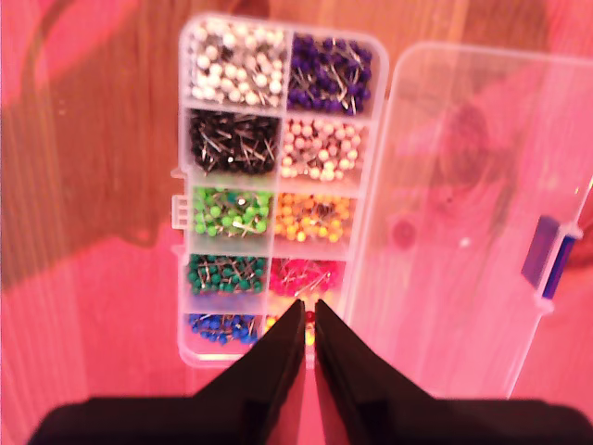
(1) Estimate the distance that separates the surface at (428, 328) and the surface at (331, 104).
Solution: 116 millimeters
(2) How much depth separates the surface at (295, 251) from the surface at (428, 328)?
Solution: 39 millimeters
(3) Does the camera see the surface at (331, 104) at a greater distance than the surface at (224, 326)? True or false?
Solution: False
